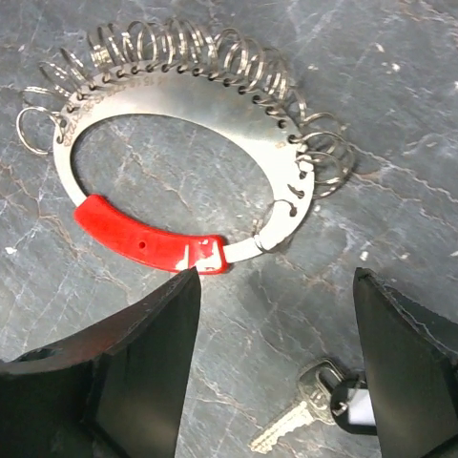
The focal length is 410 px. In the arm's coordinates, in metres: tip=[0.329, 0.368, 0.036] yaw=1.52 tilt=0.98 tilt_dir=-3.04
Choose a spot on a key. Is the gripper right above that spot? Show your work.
Key: at (308, 410)
Where the gripper would land: (290, 274)
Offset right in the picture: about 0.008 m
Offset up in the picture: about -0.056 m
Picture right, in the arm's axes = (cos(yaw), sin(yaw)) = (cos(1.52), sin(1.52)) = (0.051, 0.999)
Picture up, in the arm's axes = (-sin(yaw), cos(yaw)) = (-0.999, 0.051)
Move = offset right * picture right + offset up * picture up = 0.008 * (0.051, 0.999) + (-0.056) * (-0.999, 0.051) = (0.056, 0.005) m
Target = tip + move = (0.329, 0.368) + (0.056, 0.005) = (0.385, 0.373) m
Distance to move = sqrt(0.056^2 + 0.005^2) = 0.056 m
Lined up (within 0.02 m)? 0.056 >= 0.02, so no
